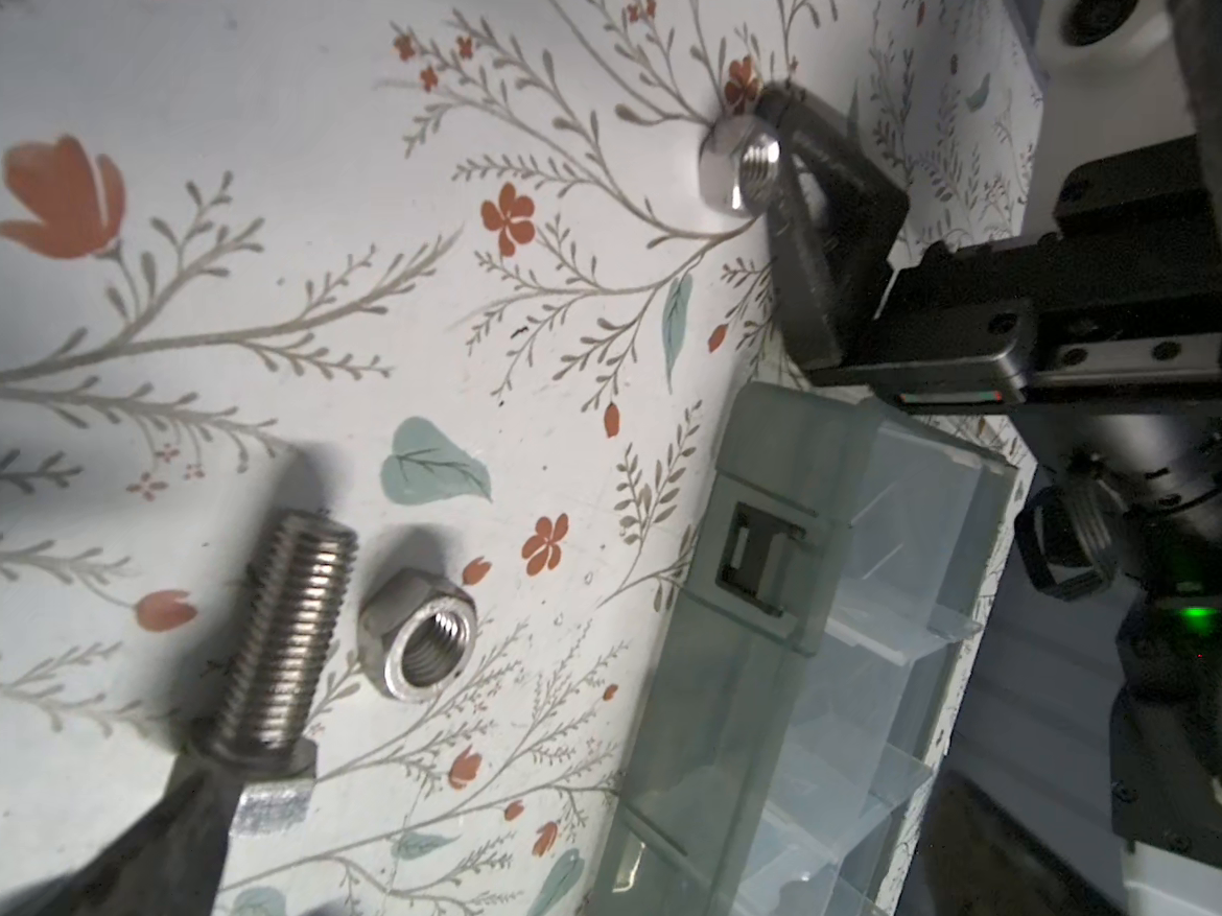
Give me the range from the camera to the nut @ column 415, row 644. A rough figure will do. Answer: 6 inches
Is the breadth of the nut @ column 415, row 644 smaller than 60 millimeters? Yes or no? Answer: yes
